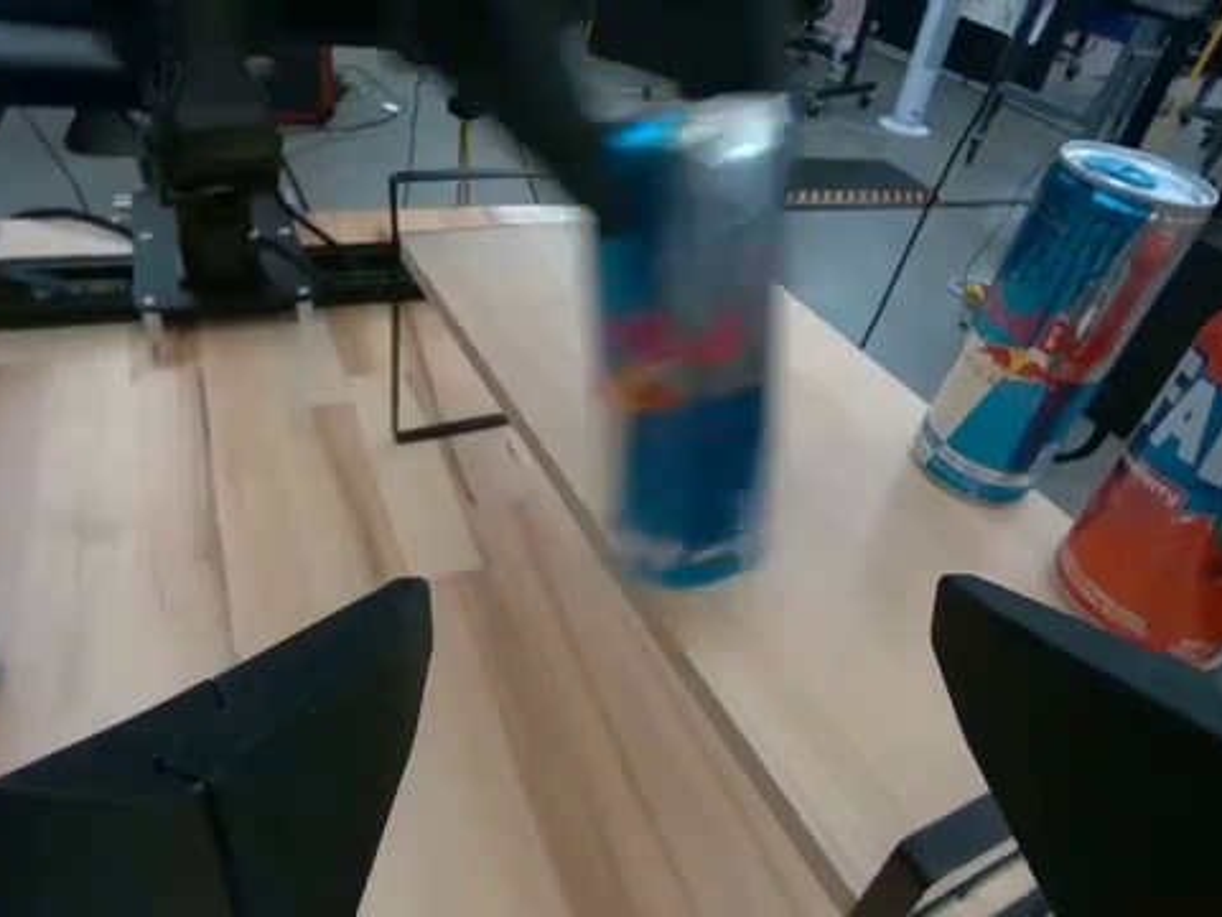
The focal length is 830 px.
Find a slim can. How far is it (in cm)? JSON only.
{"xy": [1116, 217], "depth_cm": 27.1}
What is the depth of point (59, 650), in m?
0.39
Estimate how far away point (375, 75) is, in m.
3.69
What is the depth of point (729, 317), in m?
0.21
